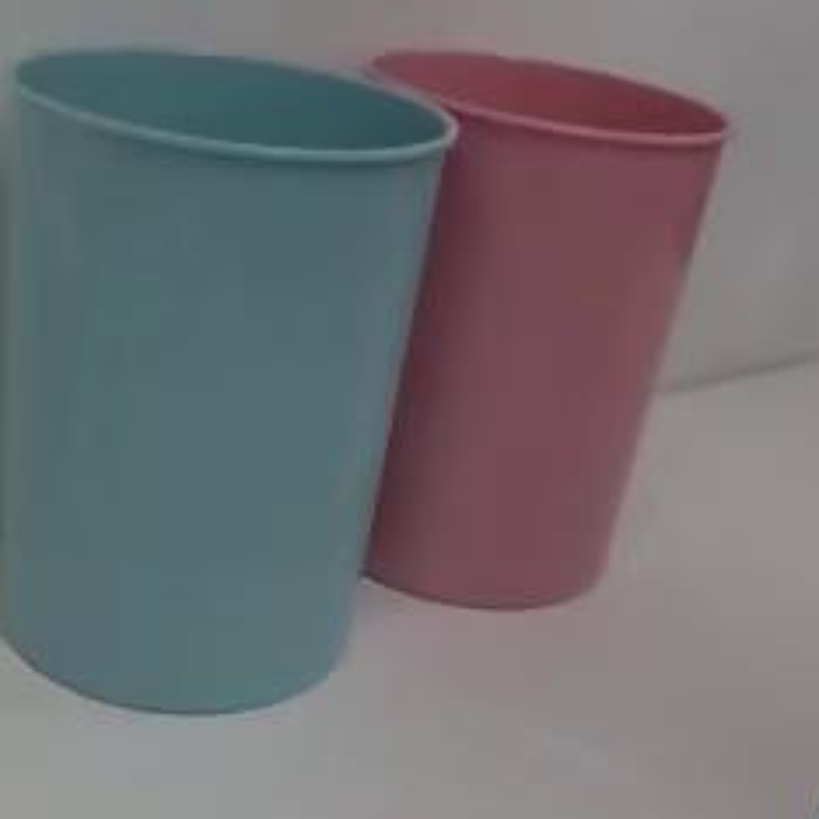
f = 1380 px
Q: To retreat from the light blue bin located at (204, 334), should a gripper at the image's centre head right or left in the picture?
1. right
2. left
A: 1. right
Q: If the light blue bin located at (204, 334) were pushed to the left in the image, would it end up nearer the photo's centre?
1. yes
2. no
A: 2. no
